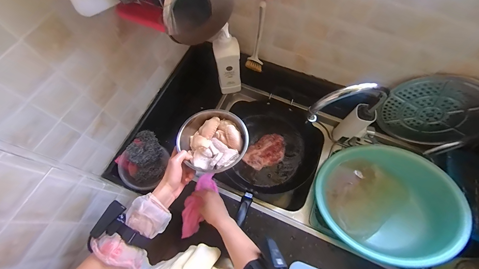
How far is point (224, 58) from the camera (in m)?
0.696
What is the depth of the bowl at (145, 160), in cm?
63.5
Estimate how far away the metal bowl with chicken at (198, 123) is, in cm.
55.6
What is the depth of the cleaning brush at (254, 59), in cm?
67.8
